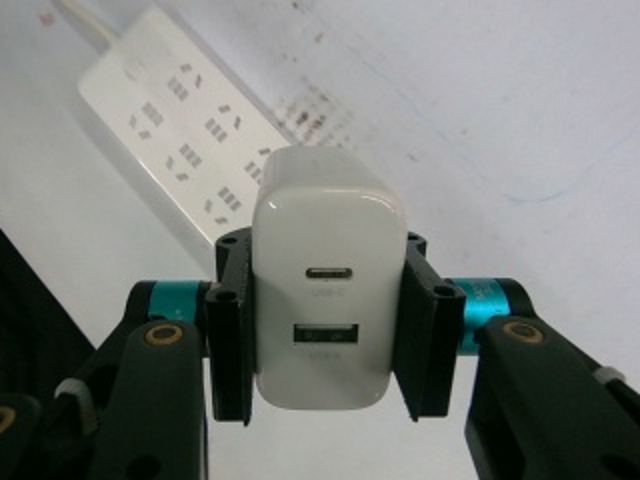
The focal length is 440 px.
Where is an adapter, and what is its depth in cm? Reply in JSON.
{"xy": [329, 229], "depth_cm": 8.8}
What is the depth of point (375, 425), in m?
0.302
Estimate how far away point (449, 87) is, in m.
0.302
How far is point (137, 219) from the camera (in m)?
0.338
